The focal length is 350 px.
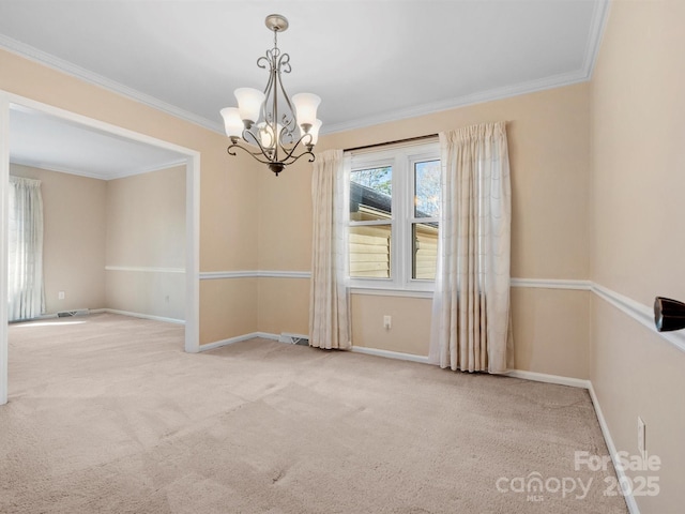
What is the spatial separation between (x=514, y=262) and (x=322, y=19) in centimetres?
245

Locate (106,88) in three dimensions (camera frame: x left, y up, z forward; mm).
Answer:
(2096, 1497, 3080)

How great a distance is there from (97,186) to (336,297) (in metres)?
5.70

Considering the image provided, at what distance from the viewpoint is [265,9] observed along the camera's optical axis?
2.17 metres

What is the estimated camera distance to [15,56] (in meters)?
2.54

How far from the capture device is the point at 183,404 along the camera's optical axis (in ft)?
8.16

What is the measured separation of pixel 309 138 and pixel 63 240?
242 inches

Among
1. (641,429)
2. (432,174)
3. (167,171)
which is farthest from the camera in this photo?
(167,171)

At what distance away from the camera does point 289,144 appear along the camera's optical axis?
4469mm

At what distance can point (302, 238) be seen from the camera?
14.2 feet

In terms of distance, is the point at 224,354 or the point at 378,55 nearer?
the point at 378,55

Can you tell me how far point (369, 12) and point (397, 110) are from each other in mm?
1505

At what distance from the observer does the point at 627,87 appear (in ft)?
5.26

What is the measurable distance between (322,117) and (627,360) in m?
3.38

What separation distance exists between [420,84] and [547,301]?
2.20 meters

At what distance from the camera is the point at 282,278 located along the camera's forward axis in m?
4.52

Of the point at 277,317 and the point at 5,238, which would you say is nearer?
the point at 5,238

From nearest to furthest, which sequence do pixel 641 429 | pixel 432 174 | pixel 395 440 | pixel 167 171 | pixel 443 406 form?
pixel 641 429 → pixel 395 440 → pixel 443 406 → pixel 432 174 → pixel 167 171

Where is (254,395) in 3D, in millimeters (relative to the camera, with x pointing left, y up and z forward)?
(676, -1062, 2656)

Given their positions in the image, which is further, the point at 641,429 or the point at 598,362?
the point at 598,362

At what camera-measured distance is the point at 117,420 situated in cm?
223

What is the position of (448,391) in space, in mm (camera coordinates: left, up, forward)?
(-850, -1073, 2770)

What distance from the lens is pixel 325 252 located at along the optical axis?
3.99m
